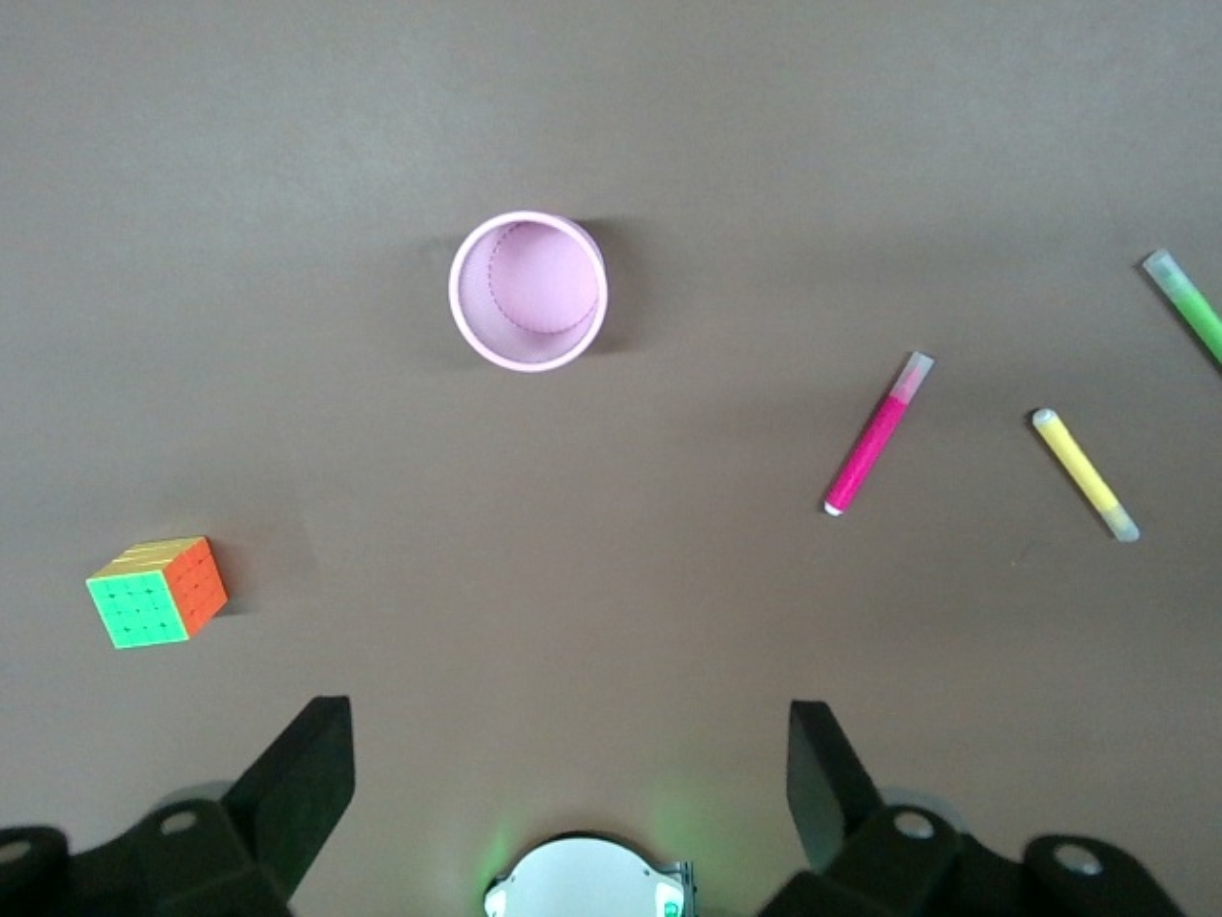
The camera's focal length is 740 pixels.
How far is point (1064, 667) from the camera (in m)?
0.61
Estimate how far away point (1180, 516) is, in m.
0.56
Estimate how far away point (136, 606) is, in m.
0.54
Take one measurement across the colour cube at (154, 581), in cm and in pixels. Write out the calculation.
Actual span ≈ 8.3 cm
Opposite edges: (142, 545), (175, 643)
Apparent span = √((175 − 142)² + (643 − 545)²) = 103 px
